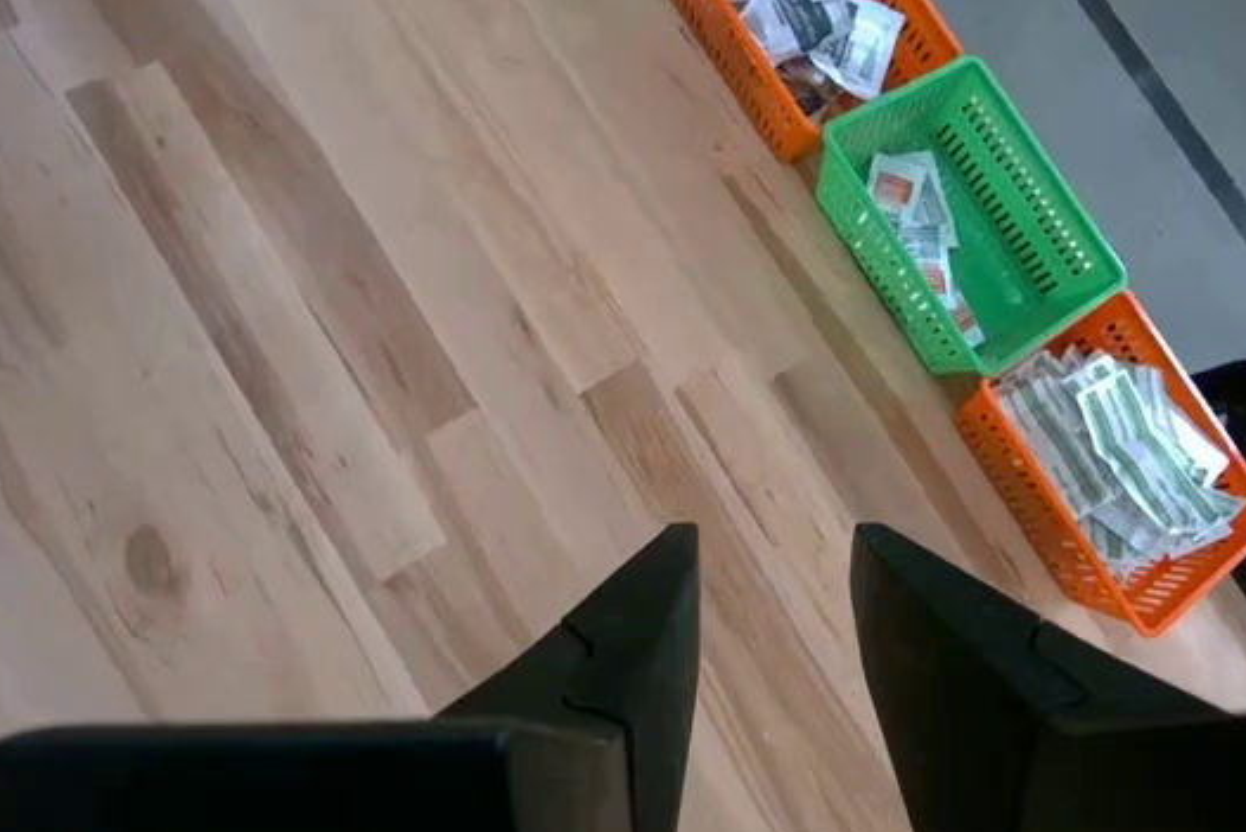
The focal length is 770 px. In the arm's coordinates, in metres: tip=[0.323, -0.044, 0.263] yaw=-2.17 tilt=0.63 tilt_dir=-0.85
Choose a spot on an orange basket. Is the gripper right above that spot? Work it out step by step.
Orange basket: pixel (1154, 598)
Going straight down, the gripper lands at: (636, 593)
Gap right in the image ~ 0.262 m
Gap up in the image ~ -0.002 m
Image right, in the arm's axes = (cos(yaw), sin(yaw)) = (cos(-2.17), sin(-2.17)) = (-0.564, -0.826)
Image up, in the arm's axes = (-sin(yaw), cos(yaw)) = (0.826, -0.564)
Move = gap right * image right + gap up * image up = 0.262 * (-0.564, -0.826) + (-0.002) * (0.826, -0.564) = (-0.149, -0.215) m
Goal = tip + move = (0.323, -0.044) + (-0.149, -0.215) = (0.174, -0.259) m
Length of the move = sqrt((-0.149)**2 + (-0.215)**2) = 0.262 m
Lined up (within 0.02 m)? 0.262 >= 0.02, so no
